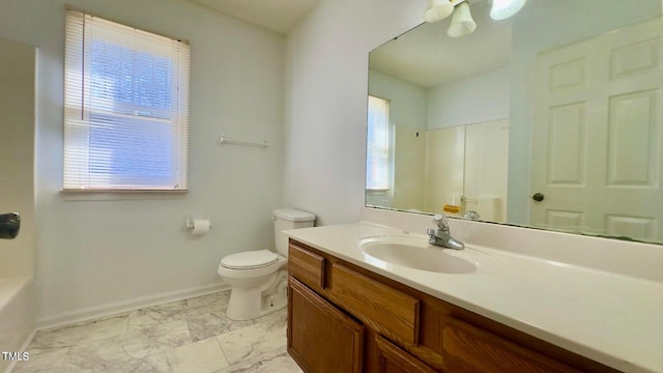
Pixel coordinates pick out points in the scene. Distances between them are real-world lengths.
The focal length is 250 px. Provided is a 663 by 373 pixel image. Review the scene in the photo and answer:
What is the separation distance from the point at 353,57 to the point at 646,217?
5.23ft

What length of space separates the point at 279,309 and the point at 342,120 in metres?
1.53

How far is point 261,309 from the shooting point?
1924 millimetres

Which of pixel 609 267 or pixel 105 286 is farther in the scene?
pixel 105 286

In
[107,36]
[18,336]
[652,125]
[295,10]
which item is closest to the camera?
[652,125]

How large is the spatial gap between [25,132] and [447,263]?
8.15 feet

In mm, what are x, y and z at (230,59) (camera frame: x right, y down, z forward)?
(-923, -1159, 2324)

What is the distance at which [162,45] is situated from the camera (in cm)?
202

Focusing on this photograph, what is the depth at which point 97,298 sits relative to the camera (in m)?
1.85

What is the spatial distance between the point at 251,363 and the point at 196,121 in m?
1.85

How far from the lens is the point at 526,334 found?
503mm

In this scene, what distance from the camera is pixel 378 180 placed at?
1592 millimetres

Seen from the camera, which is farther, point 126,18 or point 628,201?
point 126,18

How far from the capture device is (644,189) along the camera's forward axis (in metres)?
0.74

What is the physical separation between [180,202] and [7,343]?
114cm

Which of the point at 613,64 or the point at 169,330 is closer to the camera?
the point at 613,64

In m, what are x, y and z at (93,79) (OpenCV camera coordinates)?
(-1.66, -0.75, 1.77)

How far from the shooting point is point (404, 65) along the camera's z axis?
1459 mm

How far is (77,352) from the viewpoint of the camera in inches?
57.7

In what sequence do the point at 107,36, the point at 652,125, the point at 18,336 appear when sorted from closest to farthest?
the point at 652,125 → the point at 18,336 → the point at 107,36

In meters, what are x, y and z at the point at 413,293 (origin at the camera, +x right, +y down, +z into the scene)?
(0.23, 0.31, 0.73)

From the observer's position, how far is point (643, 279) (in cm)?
70

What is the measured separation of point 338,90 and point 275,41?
1.17 m
